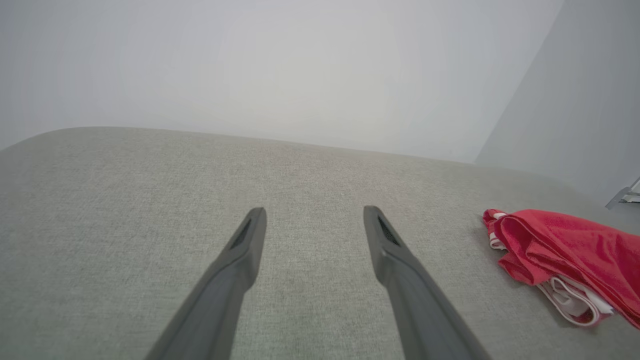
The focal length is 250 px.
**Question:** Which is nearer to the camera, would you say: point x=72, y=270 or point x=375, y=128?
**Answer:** Point x=72, y=270 is nearer.

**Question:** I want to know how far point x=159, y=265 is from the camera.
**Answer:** The camera is 19.0 centimeters from point x=159, y=265.

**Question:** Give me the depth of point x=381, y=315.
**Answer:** Looks like 18.7 centimeters.

